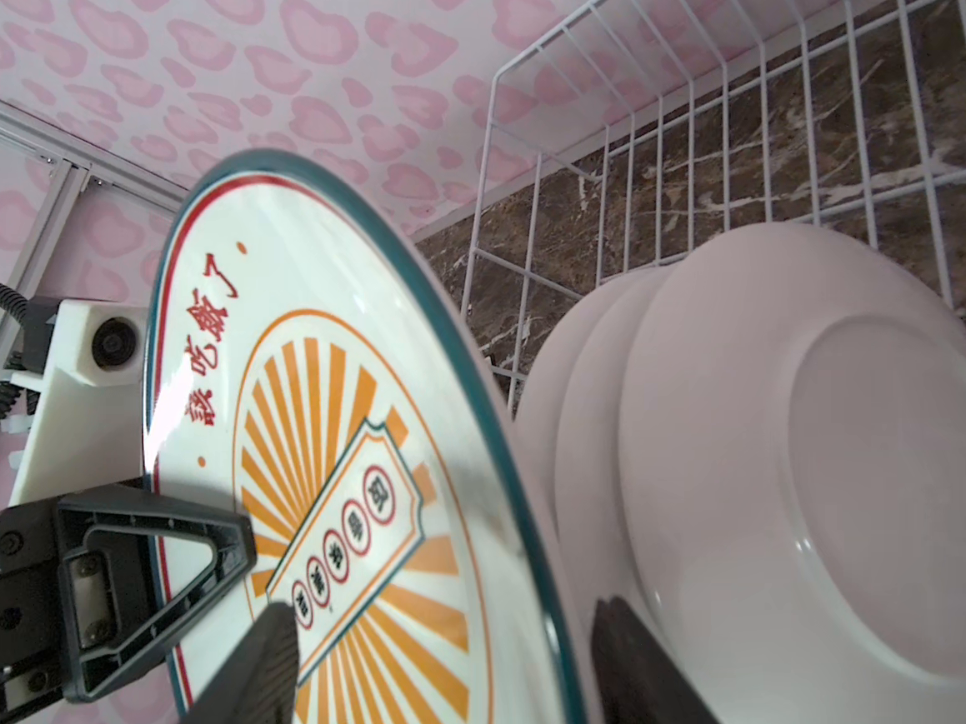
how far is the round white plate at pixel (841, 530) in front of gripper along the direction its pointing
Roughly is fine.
roughly 0.06 meters

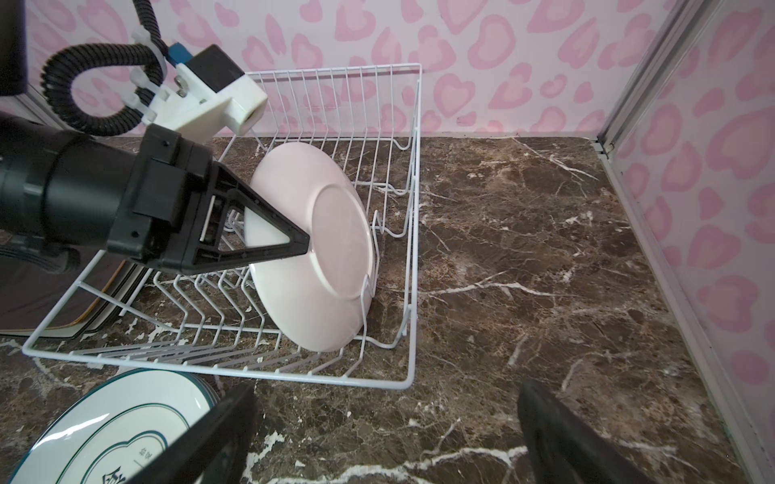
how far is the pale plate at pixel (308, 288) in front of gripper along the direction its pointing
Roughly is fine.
roughly 0.13 meters

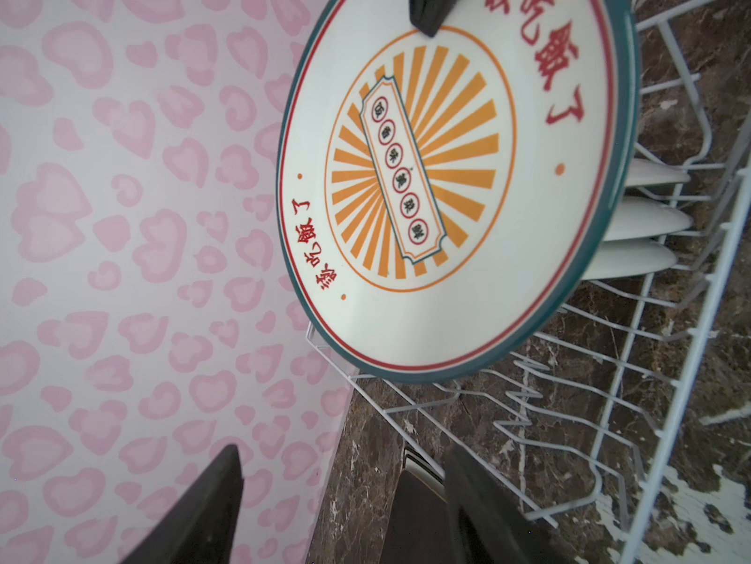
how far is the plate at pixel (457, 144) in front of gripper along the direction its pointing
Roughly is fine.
roughly 0.09 meters

